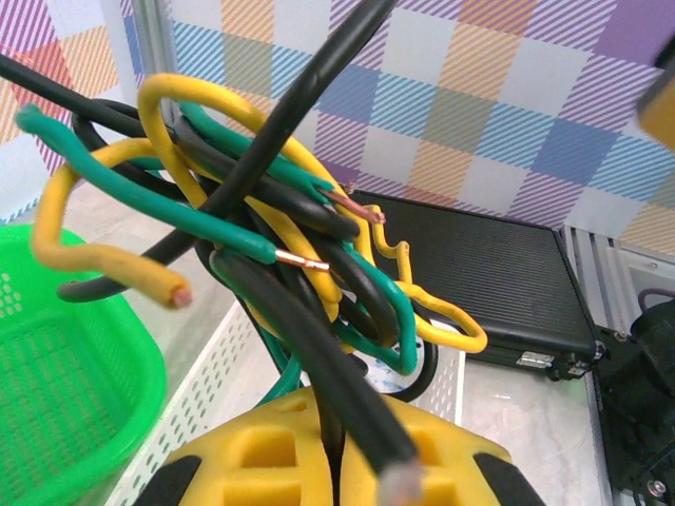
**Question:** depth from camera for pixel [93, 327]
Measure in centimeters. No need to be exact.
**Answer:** 39

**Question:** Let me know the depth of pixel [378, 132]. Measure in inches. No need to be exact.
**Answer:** 27

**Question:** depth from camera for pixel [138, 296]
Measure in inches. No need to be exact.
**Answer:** 18

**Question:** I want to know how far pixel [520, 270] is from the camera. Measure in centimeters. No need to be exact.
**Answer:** 48

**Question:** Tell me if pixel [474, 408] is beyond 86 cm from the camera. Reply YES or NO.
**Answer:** NO

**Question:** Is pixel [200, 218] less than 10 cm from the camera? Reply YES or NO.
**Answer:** YES

